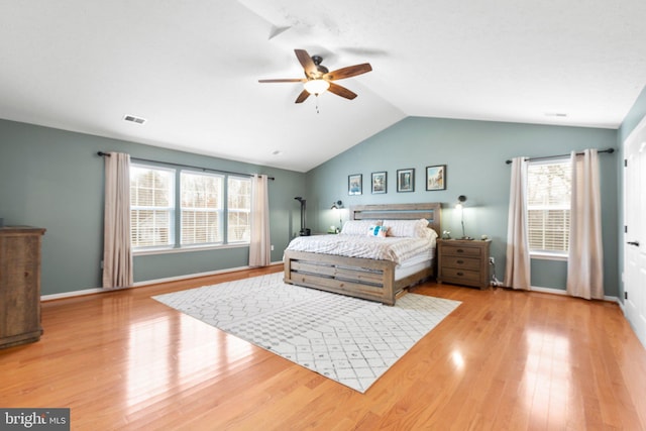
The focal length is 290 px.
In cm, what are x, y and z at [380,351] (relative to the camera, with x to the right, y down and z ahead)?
(50, 120, 258)

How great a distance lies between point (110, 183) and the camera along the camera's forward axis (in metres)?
4.61

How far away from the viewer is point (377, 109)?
547 cm

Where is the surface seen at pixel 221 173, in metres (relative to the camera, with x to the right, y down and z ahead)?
(-2.14, -0.89, 6.16)

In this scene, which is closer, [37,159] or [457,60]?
[457,60]

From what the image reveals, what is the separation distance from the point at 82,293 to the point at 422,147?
6.41 meters

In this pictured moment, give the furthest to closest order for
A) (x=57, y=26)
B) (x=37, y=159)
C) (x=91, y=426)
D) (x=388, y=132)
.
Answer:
1. (x=388, y=132)
2. (x=37, y=159)
3. (x=57, y=26)
4. (x=91, y=426)

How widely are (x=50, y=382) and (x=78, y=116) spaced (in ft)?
11.5

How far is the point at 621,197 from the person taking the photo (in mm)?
3830

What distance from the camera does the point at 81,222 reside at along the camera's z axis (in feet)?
14.5

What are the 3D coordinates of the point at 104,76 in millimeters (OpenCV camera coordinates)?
(-2485, -1584, 3328)

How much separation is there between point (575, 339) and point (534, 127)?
3.38 meters

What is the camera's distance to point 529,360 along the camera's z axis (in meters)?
2.44

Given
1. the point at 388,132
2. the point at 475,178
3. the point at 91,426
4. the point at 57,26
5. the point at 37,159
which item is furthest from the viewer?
the point at 388,132

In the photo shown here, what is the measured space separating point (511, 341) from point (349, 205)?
466 cm

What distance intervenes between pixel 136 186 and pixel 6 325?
2.83m

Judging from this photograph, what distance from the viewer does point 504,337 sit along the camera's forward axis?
2.91m

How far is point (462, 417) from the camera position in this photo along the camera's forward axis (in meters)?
1.75

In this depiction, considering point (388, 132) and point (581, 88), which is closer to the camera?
point (581, 88)

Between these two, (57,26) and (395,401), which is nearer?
(395,401)

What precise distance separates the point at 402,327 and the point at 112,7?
4050mm

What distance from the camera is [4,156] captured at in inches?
150

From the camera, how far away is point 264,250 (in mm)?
6793
